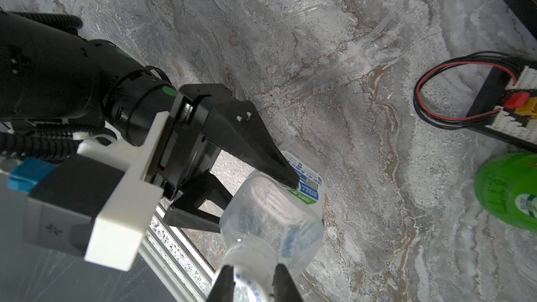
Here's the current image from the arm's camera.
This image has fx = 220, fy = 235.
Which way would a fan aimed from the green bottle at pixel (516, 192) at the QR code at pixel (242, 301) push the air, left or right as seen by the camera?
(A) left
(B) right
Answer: (A) left
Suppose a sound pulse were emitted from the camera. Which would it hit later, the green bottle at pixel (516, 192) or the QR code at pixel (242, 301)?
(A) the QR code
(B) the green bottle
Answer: (B) the green bottle
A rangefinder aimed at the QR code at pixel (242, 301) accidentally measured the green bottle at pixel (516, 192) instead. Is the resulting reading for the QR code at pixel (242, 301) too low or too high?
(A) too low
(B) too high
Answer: (B) too high
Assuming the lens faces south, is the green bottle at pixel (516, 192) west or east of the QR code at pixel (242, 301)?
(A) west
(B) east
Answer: (A) west
